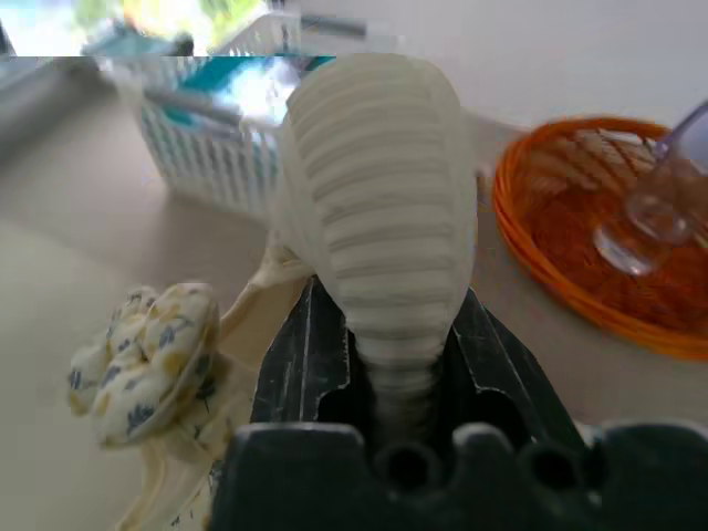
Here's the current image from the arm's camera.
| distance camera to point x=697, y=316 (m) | 0.322 |
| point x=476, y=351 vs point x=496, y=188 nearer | point x=476, y=351 |
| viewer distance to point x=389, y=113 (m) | 0.063 |
